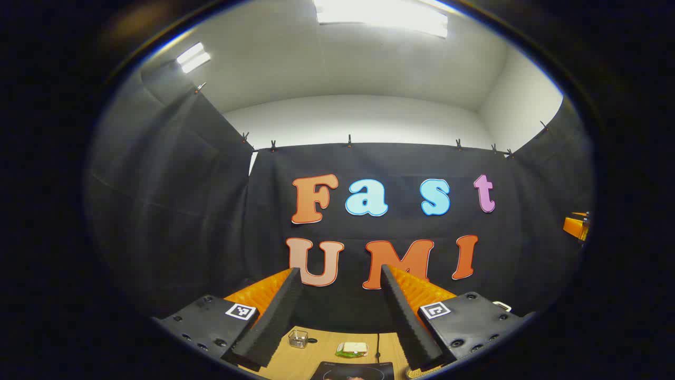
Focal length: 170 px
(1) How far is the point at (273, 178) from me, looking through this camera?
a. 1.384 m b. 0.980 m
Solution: b.
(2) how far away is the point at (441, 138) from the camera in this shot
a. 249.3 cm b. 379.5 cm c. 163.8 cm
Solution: c.
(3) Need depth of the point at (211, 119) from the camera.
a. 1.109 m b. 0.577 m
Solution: b.
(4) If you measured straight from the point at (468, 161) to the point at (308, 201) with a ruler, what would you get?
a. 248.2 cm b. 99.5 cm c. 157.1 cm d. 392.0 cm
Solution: b.
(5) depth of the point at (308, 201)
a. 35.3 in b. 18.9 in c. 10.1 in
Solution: a.
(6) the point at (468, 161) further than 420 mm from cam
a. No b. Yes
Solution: b.
